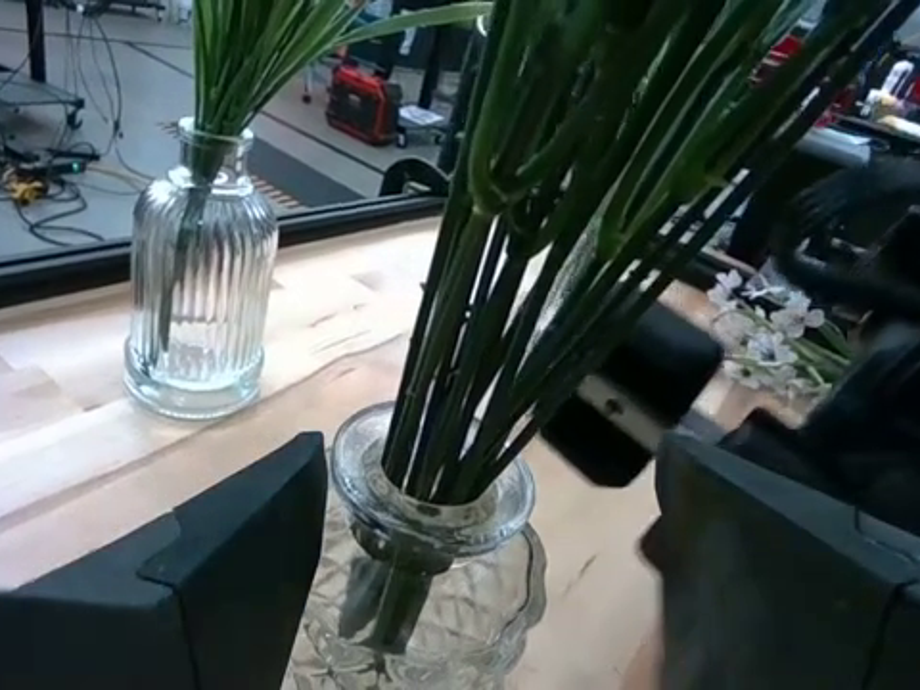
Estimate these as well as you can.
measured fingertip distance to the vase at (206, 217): 198 mm
